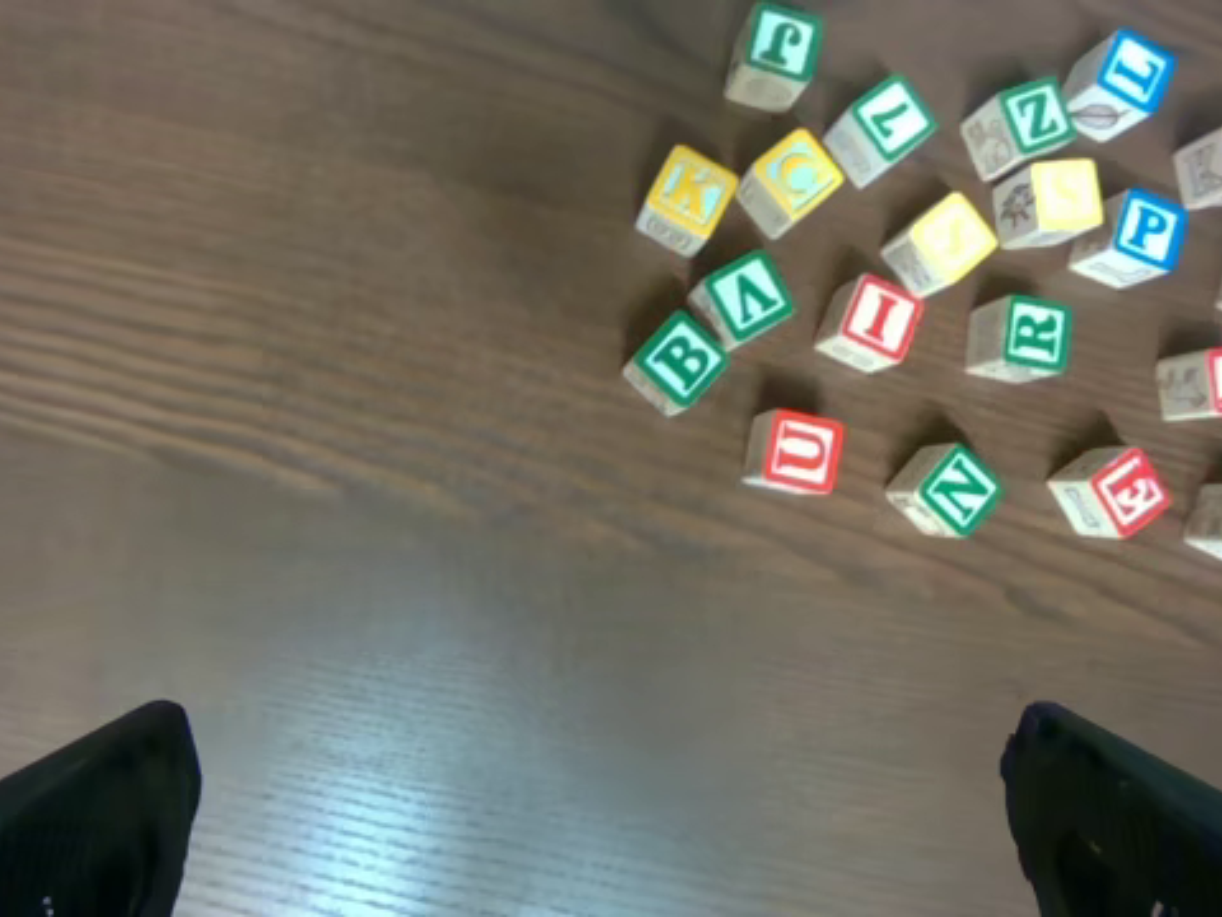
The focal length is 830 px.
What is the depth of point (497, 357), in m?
0.359
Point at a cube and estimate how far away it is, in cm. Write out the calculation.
Pixel: (1116, 85)
Edge pixels: (1093, 48), (1144, 118)
Apparent size = √((1144 - 1093)² + (118 - 48)²) = 87 px
Actual size ≈ 3.9 cm
Distance = focal length × actual size / apparent size = 830 × 3.9 / 87 = 37.2 cm
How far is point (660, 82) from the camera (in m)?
0.373
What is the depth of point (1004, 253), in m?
0.386
